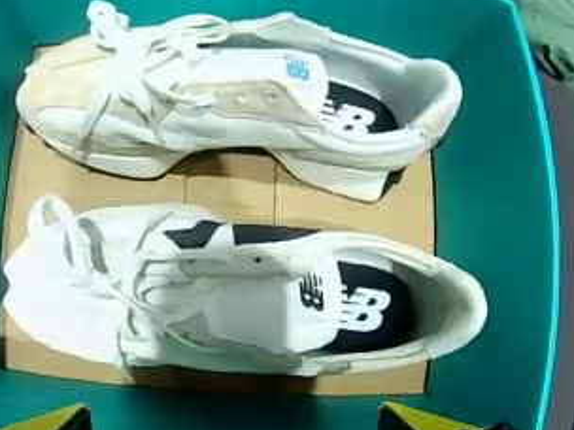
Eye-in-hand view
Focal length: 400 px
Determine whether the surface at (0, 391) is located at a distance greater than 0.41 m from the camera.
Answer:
no
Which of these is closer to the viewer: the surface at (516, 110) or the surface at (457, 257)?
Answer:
the surface at (516, 110)
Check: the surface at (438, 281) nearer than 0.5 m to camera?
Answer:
yes
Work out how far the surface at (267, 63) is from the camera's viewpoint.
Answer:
0.221 m
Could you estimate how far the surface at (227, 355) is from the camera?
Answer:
0.195 m
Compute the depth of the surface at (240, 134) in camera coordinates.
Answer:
0.223 m
